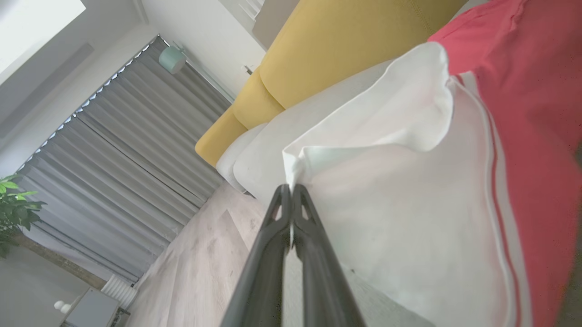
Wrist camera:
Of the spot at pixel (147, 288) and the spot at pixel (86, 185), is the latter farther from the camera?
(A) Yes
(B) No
A
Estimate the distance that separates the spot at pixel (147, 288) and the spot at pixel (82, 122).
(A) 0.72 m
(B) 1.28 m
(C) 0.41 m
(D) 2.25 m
D
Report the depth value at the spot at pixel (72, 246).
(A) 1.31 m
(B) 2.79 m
B
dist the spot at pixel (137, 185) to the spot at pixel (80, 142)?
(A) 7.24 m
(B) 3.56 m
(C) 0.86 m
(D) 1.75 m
C
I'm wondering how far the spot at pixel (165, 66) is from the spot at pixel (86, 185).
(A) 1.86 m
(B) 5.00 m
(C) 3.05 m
A
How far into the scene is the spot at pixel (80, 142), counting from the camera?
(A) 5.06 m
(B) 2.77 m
B
